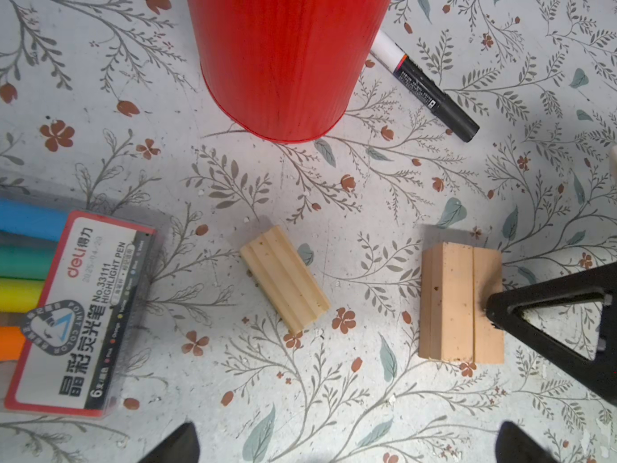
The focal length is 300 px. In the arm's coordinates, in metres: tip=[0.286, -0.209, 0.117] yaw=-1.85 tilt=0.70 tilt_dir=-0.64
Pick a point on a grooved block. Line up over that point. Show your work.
Grooved block: pixel (270, 255)
Where the gripper would land: (295, 384)
Offset right in the image ≈ -0.020 m
Offset up in the image ≈ 0.074 m
Image right, in the arm's axes = (cos(yaw), sin(yaw)) = (cos(-1.85), sin(-1.85)) = (-0.276, -0.961)
Image up, in the arm's axes = (-sin(yaw), cos(yaw)) = (0.961, -0.276)
Move = offset right × image right + offset up × image up = -0.020 × (-0.276, -0.961) + 0.074 × (0.961, -0.276) = (0.077, -0.001) m
New position = tip + move = (0.286, -0.209) + (0.077, -0.001) = (0.363, -0.210) m
Length of the move = √(0.077² + (-0.001)²) = 0.077 m
Already lined up (within 0.02 m)? 0.077 ≥ 0.02, so no
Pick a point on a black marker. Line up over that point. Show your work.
Black marker: pixel (386, 51)
Where the gripper would land: (295, 384)
Offset right in the image ≈ 0.060 m
Offset up in the image ≈ 0.229 m
Image right, in the arm's axes = (cos(yaw), sin(yaw)) = (cos(-1.85), sin(-1.85)) = (-0.276, -0.961)
Image up, in the arm's axes = (-sin(yaw), cos(yaw)) = (0.961, -0.276)
Move = offset right × image right + offset up × image up = 0.060 × (-0.276, -0.961) + 0.229 × (0.961, -0.276) = (0.204, -0.121) m
New position = tip + move = (0.286, -0.209) + (0.204, -0.121) = (0.490, -0.330) m
Length of the move = √(0.204² + (-0.121)²) = 0.237 m
Already lined up (within 0.02 m)? 0.237 ≥ 0.02, so no
